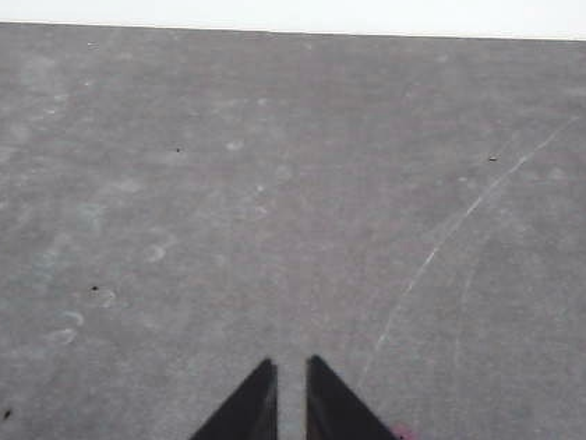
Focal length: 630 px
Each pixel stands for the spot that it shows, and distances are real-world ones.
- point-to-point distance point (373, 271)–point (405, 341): 5 centimetres
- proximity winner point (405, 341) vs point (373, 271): point (405, 341)
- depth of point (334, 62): 63 centimetres
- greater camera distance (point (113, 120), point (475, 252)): point (113, 120)
